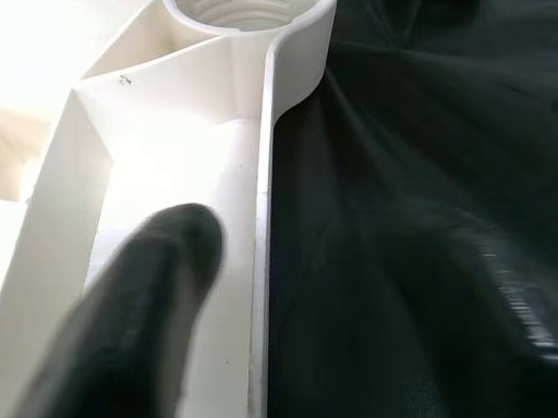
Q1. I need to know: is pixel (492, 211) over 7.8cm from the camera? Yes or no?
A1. yes

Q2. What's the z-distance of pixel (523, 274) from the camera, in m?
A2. 0.062m

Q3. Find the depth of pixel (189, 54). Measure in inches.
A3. 5.6in

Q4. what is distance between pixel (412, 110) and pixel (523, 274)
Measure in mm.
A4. 116mm

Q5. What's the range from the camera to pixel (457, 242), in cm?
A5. 7.2cm

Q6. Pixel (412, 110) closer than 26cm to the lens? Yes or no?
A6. yes

